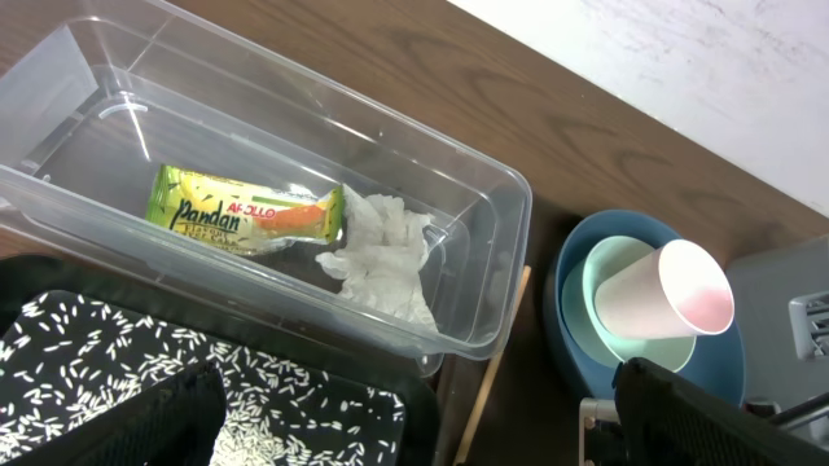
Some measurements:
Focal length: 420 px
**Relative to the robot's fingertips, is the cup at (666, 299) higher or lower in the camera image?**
higher

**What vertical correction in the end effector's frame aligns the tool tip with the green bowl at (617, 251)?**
10.4 cm down

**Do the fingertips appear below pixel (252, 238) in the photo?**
yes

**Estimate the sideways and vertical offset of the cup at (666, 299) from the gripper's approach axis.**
18.2 cm right; 10.6 cm down

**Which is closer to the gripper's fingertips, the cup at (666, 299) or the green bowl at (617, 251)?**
the cup

